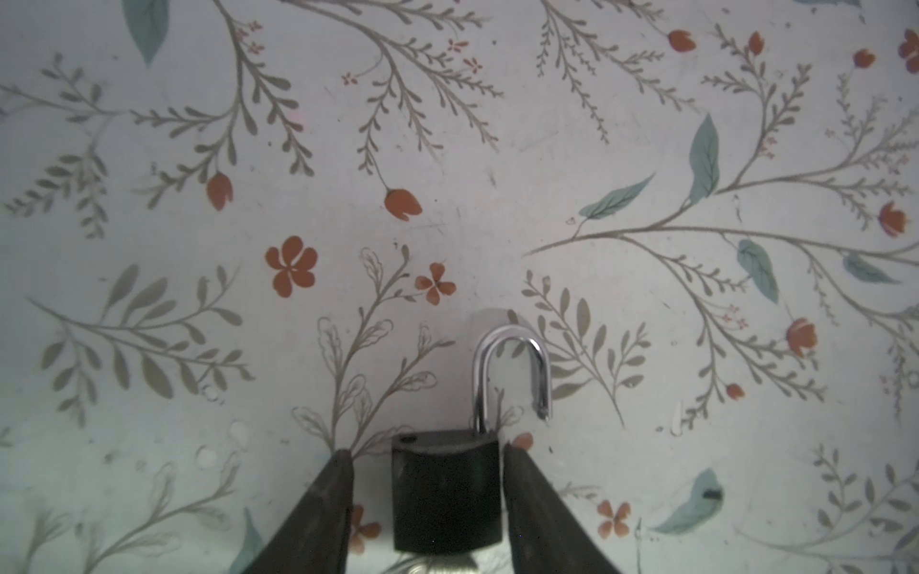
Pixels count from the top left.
gripper close to the chrome shackle @ (511, 333): should it move right or left to line up?

right

The lock @ (445, 497) doesn't move. Which direction in the frame, up or down, does the chrome shackle @ (511, 333) have to travel to reach it?

down

